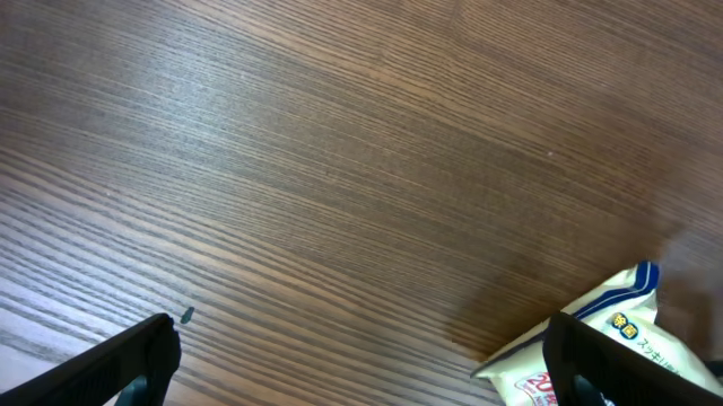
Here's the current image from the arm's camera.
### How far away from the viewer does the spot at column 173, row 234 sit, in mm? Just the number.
239

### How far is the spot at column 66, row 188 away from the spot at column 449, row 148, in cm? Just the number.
25.1

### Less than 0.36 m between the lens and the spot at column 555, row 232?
Yep.

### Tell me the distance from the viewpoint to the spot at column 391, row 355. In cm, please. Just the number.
25.6

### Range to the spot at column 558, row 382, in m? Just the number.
0.089

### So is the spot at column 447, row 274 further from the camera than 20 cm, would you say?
Yep.

